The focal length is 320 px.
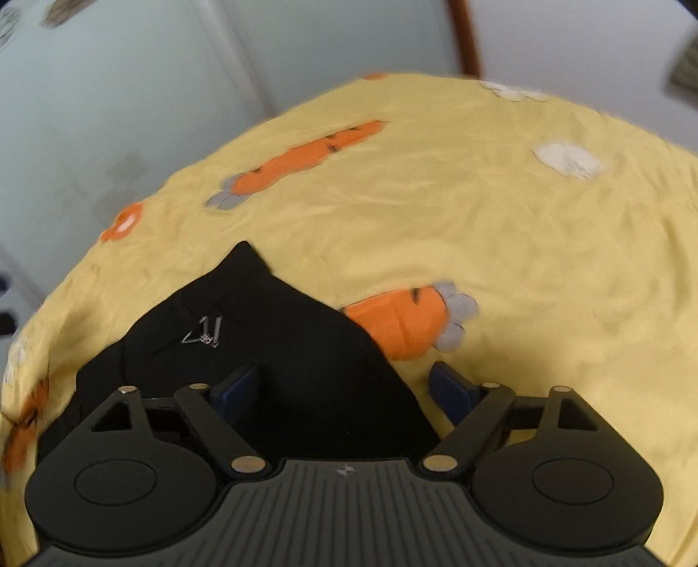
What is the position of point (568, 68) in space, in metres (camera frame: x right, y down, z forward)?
(0.690, -0.727, 0.649)

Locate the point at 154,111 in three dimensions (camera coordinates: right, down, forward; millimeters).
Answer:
(-484, -467, 600)

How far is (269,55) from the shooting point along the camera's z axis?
69.4cm

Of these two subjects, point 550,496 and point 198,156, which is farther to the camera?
point 198,156

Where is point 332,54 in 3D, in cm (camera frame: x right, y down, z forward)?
(-5.3, -75.0, 79.0)

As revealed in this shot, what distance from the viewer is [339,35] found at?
30.01 inches

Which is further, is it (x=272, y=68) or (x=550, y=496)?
(x=272, y=68)

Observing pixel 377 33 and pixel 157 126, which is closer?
pixel 157 126

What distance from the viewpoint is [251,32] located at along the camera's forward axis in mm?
623

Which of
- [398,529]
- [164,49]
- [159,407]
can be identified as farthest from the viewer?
[164,49]

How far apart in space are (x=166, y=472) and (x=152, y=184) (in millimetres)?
879

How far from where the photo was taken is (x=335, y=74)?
32.91 inches

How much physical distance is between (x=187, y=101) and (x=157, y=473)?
88.4cm

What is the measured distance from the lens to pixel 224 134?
29.72 inches

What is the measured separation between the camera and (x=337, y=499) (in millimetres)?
49

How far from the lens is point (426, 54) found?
0.95 m

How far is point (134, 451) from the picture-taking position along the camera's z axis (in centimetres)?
5.3

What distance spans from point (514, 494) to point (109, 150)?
0.91m

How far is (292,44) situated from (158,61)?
385mm

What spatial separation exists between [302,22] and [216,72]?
302mm

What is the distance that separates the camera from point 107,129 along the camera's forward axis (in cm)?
54.1

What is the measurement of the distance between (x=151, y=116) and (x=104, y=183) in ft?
0.69

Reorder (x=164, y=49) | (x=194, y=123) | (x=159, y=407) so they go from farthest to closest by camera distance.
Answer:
1. (x=194, y=123)
2. (x=164, y=49)
3. (x=159, y=407)
